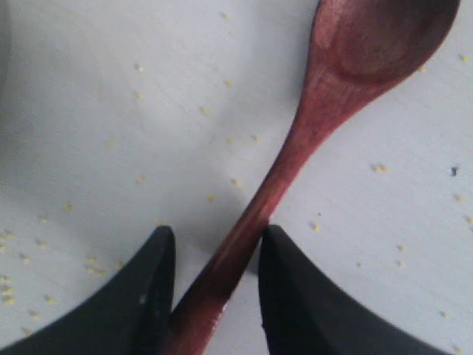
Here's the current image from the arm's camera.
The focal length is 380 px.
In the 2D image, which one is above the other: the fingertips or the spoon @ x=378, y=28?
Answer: the spoon @ x=378, y=28
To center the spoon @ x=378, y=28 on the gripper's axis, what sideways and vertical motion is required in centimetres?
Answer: right: 4.7 / up: 6.6
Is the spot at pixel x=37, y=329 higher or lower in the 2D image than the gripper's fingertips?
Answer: lower
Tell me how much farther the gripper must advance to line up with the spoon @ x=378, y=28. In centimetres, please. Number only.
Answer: 1.8
